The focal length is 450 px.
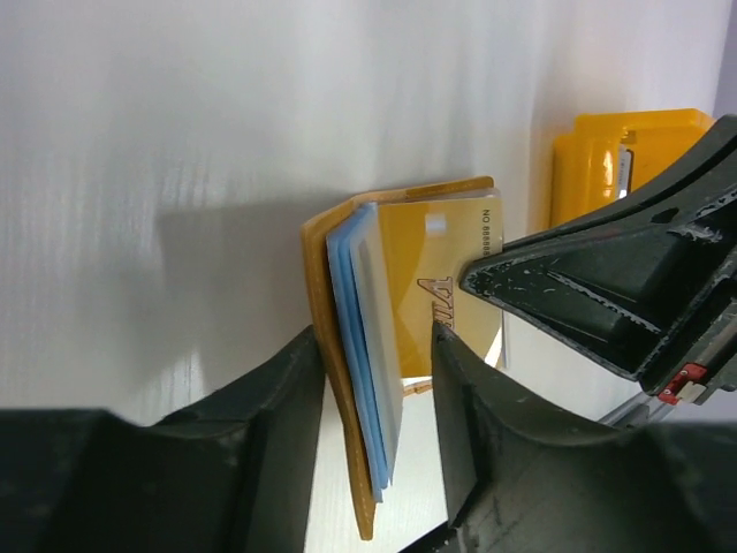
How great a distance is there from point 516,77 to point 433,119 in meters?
0.083

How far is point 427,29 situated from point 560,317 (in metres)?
0.143

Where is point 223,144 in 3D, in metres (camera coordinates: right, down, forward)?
(-0.049, -0.043, 0.146)

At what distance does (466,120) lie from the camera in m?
0.236

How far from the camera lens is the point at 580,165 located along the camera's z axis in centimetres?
28.2

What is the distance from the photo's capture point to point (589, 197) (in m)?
0.283

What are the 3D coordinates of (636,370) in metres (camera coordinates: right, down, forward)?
(0.105, 0.037, 0.178)

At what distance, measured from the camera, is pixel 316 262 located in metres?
0.132

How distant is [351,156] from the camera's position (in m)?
0.185

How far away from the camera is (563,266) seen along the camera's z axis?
0.599 ft

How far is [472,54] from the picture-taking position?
0.231m

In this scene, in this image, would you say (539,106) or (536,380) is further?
(536,380)

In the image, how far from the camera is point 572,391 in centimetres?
40.5

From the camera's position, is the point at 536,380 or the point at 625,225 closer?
the point at 625,225

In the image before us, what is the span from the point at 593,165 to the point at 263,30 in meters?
0.216

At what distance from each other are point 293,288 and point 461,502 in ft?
0.341

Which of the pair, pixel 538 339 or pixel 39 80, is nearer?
pixel 39 80

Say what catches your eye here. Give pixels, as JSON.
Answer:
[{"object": "yellow block", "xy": [622, 161]}]
